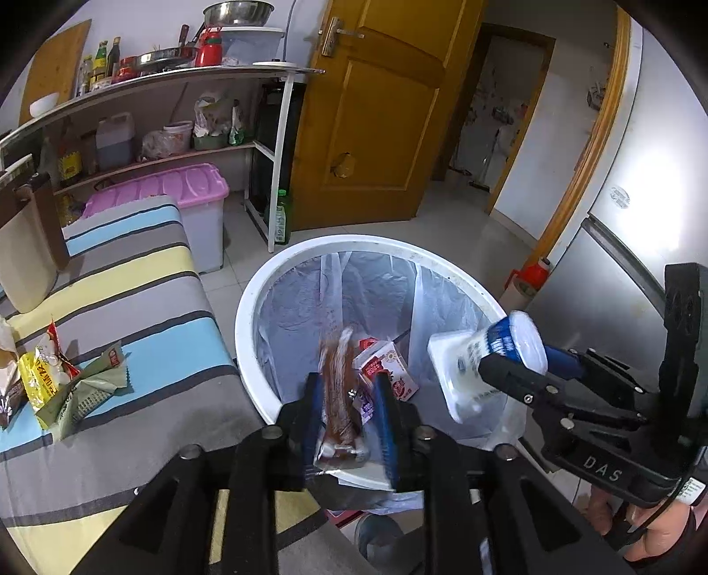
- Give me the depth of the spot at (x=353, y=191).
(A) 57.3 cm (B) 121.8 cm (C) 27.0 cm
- B
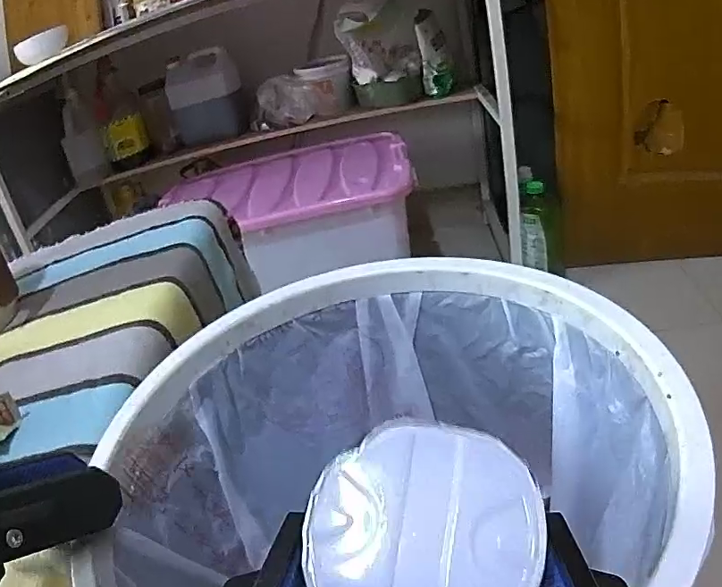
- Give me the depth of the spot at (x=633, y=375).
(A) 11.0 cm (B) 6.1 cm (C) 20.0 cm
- C
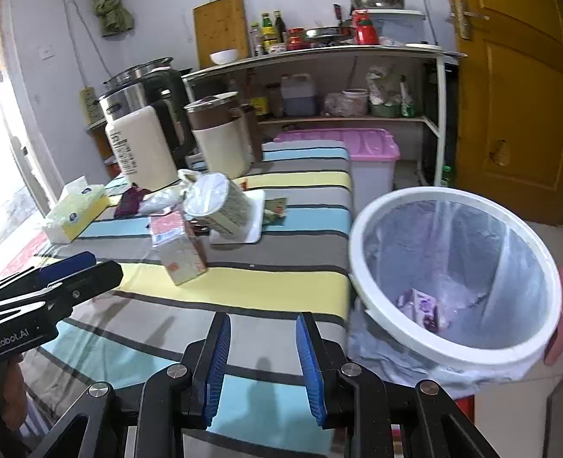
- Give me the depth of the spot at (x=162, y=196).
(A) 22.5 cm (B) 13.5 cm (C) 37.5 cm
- C
